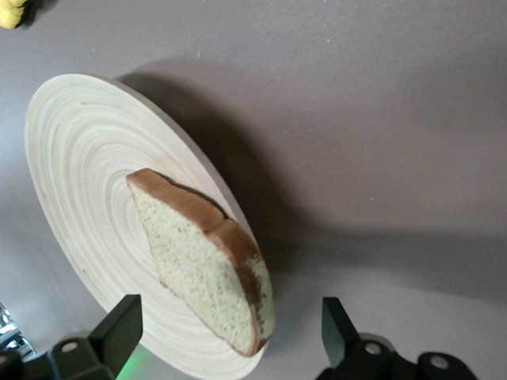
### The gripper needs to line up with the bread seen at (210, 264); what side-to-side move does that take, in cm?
Left by 1.7 cm

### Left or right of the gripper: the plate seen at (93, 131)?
Left

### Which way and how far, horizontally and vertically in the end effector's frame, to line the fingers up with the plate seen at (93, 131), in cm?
Left by 12.5 cm; up by 9.9 cm

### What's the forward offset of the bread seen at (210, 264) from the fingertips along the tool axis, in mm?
27 mm

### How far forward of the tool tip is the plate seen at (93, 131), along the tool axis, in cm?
10.7 cm

